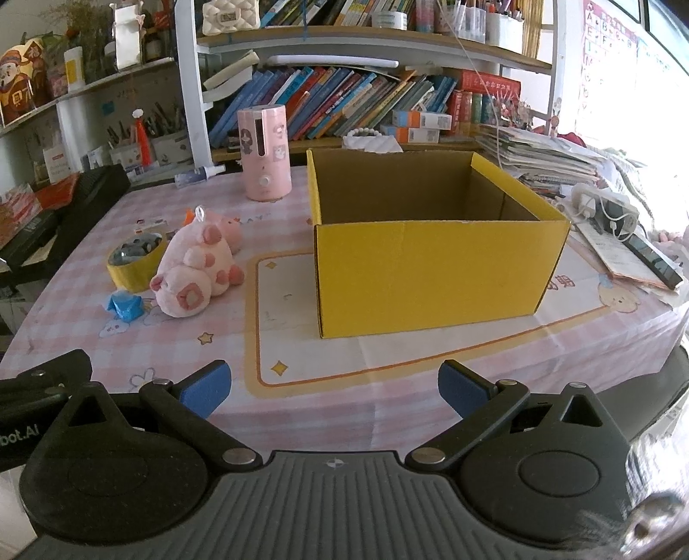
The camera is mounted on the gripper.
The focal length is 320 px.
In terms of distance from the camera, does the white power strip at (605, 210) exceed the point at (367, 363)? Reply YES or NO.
YES

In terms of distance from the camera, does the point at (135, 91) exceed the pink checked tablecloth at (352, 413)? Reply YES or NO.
YES

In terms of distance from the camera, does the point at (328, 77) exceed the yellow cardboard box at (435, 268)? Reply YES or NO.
YES

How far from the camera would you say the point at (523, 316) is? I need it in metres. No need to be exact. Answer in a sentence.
The distance between the lens and the point at (523, 316) is 0.31 metres.

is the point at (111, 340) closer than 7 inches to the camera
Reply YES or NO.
NO

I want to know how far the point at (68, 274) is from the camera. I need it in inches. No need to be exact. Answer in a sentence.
The point at (68, 274) has a depth from the camera of 15 inches.

